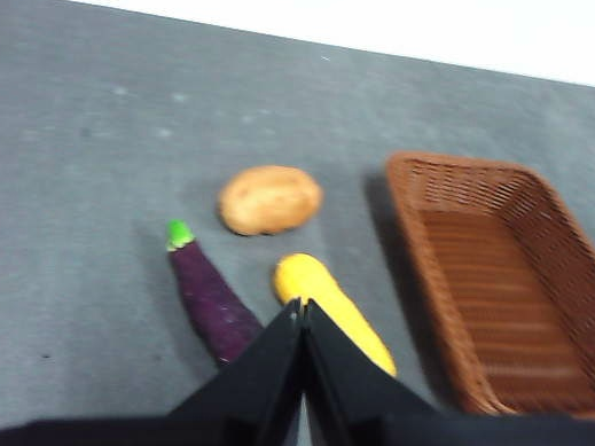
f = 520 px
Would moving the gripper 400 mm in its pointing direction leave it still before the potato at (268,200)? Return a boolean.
false
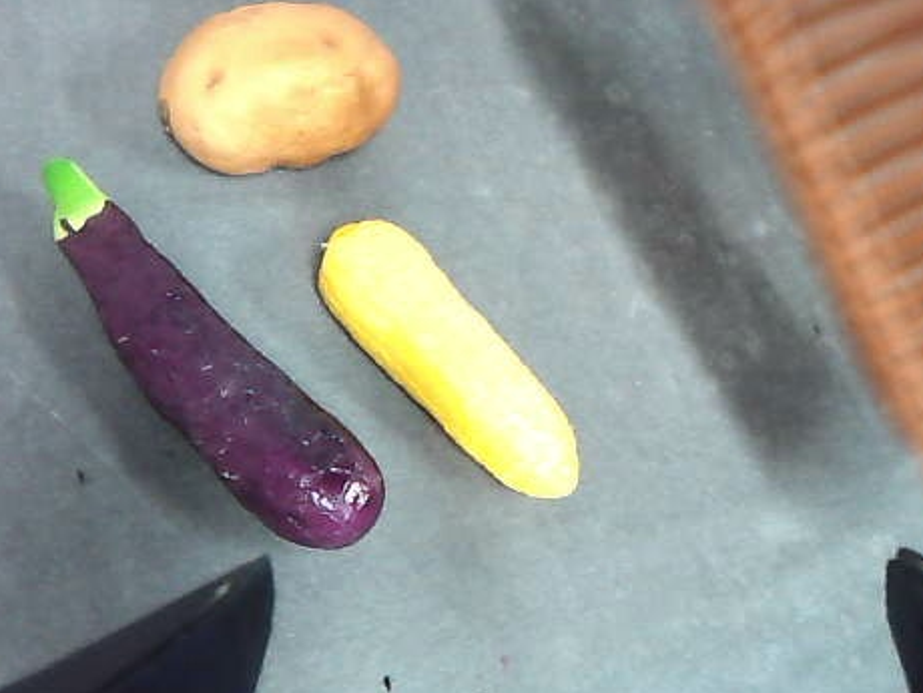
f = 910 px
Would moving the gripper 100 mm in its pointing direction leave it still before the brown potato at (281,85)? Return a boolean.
true
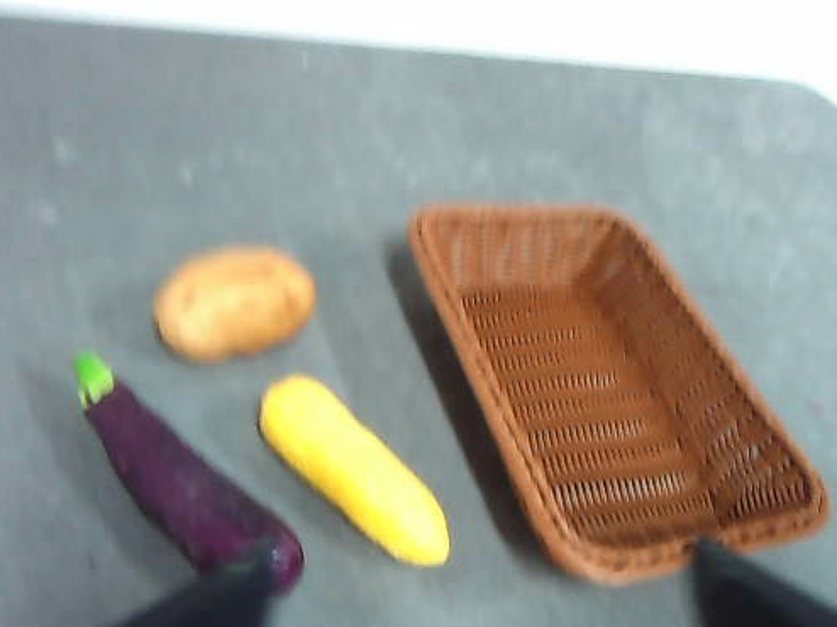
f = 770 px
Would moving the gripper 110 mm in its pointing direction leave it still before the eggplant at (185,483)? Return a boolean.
true
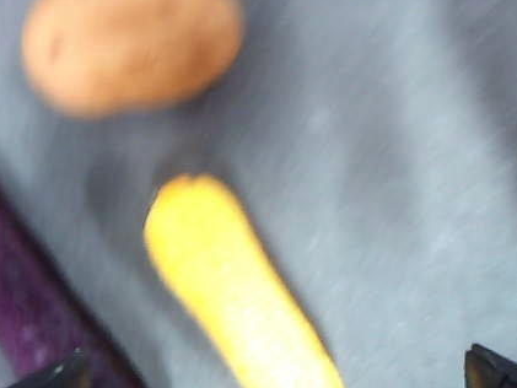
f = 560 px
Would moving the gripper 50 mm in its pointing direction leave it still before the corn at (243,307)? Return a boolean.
true
